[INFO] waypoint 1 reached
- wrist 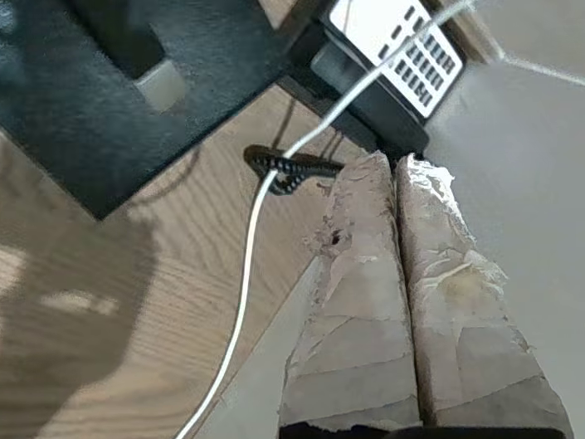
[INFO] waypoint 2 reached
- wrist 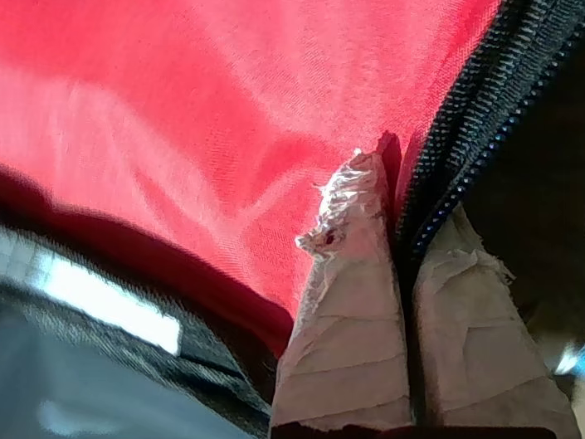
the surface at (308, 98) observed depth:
16.8 cm
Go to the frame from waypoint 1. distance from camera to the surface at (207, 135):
53.1 cm
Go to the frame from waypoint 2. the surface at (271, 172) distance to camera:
18.5 cm
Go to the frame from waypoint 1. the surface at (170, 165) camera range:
53.1 cm
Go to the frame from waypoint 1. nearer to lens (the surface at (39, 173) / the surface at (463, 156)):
The surface at (39, 173)
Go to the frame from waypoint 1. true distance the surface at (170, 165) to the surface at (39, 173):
11.2 cm
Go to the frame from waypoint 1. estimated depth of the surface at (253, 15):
49.1 cm
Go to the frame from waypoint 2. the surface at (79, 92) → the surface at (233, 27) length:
7.5 cm
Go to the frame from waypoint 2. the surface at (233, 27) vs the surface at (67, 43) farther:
The surface at (67, 43)
